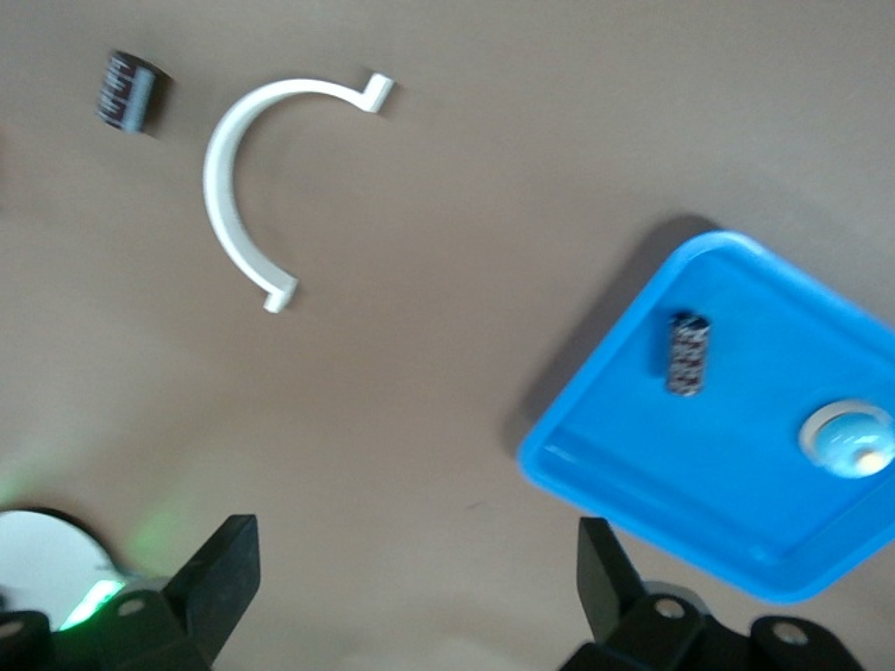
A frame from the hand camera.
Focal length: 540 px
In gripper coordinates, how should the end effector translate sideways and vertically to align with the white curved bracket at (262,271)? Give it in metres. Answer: left by 0.140 metres / up by 0.094 metres
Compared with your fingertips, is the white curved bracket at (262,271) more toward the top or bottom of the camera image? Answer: top
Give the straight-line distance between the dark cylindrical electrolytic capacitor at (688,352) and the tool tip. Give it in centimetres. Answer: 32.1 centimetres
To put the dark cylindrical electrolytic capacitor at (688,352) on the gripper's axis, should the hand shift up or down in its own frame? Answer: up
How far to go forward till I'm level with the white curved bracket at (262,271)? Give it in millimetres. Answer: 271 millimetres
